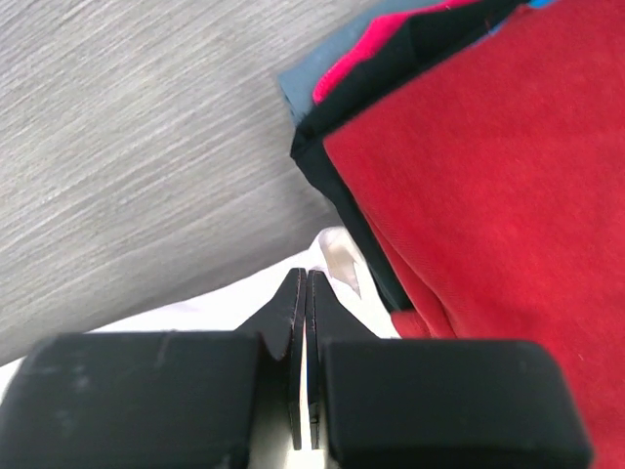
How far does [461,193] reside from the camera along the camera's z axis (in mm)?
141

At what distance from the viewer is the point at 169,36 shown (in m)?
0.220

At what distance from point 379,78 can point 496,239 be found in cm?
8.4

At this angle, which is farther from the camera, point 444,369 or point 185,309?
point 185,309

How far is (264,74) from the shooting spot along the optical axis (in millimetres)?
217

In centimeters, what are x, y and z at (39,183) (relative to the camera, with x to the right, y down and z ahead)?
(-17.9, -3.3, 24.7)

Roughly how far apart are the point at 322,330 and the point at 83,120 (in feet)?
0.750

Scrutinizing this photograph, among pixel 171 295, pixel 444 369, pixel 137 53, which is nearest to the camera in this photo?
pixel 444 369

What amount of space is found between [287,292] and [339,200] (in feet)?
0.260

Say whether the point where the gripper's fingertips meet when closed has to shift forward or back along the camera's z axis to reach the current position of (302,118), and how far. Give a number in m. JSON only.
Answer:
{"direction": "forward", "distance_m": 0.047}

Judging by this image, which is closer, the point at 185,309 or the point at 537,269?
the point at 537,269

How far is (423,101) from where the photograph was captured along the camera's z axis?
133mm

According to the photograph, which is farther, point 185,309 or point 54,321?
point 54,321

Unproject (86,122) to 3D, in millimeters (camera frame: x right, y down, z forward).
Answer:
(-142, -69, 236)

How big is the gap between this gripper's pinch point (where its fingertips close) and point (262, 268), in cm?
9.4

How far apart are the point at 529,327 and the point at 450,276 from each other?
38mm

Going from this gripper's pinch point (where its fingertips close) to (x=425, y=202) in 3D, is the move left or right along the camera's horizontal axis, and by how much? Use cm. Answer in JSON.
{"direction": "right", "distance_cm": 4.5}

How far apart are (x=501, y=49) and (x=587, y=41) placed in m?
0.025

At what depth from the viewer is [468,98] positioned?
0.131 m

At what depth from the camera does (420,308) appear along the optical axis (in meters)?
0.159

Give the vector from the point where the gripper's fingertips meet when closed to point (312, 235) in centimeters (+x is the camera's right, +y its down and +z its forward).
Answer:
(0.2, -1.7, 8.2)

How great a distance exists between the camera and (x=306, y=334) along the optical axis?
3.30 inches

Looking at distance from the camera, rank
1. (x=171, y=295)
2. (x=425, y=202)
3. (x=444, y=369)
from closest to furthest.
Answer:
(x=444, y=369), (x=425, y=202), (x=171, y=295)

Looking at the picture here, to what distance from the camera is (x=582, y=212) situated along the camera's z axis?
5.34 inches

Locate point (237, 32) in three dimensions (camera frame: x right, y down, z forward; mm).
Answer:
(-43, -114, 214)

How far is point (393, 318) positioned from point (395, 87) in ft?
0.350

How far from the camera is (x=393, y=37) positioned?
162mm
